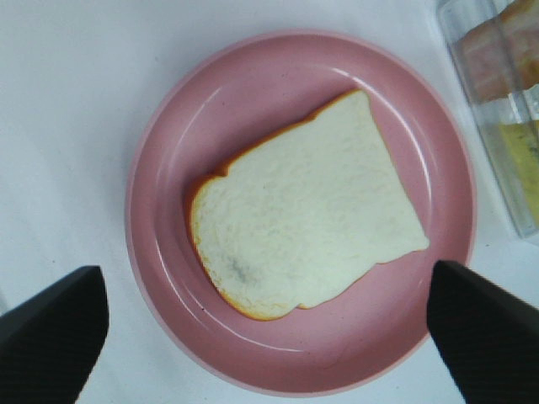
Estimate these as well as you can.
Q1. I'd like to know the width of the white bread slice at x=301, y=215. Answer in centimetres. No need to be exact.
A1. about 13 cm

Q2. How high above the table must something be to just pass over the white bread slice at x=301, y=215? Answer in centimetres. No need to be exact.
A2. about 3 cm

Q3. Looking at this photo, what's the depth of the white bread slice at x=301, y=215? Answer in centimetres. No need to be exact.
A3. about 24 cm

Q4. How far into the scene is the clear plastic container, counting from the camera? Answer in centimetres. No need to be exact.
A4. about 24 cm

